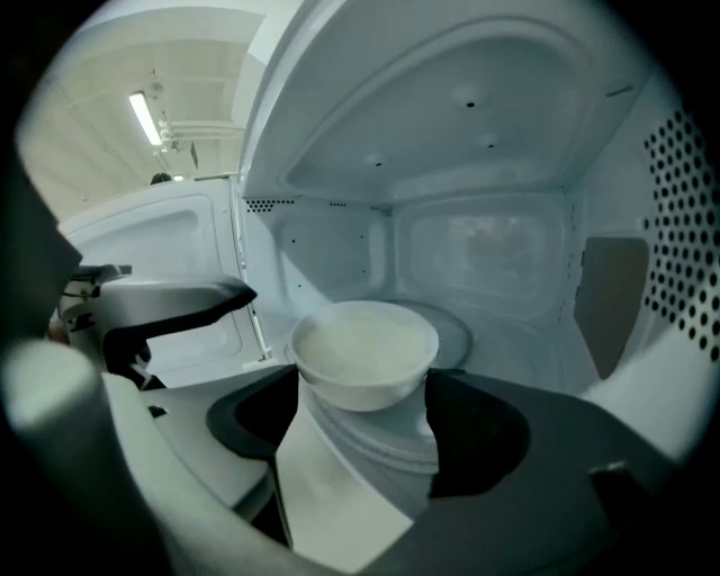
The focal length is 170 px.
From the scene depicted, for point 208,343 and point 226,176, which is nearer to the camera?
point 226,176

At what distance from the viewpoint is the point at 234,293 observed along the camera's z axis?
0.07 m

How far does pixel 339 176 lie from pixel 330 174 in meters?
0.01

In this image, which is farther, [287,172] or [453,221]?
[453,221]

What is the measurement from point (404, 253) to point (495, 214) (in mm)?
167

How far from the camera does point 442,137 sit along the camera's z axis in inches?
4.04

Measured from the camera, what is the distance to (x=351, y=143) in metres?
0.11

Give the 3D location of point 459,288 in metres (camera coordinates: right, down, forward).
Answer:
(0.159, 0.006, 0.252)

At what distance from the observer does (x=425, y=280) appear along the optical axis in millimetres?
300

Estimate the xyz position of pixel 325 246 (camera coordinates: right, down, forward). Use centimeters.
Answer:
(-5.2, -5.5, 24.1)

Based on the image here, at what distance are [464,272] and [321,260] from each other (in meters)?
0.22

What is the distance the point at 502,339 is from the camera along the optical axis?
161mm

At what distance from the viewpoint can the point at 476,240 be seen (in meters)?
0.21

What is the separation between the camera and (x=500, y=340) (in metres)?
0.16

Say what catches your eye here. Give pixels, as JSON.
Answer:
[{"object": "glass turntable", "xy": [459, 326]}, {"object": "white bowl", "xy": [366, 342]}]

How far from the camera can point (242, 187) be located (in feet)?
0.44

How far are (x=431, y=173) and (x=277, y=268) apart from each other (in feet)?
0.73

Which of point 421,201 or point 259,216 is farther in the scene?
point 421,201
